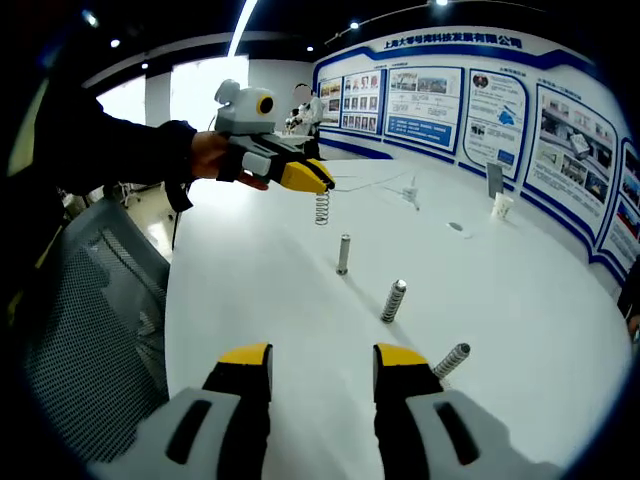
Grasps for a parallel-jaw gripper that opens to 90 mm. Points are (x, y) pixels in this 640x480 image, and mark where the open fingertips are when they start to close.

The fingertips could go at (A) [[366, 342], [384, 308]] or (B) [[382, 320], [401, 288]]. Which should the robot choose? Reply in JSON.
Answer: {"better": "B", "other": "misses"}

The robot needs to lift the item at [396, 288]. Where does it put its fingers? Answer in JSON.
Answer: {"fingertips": [[376, 315], [407, 293]]}

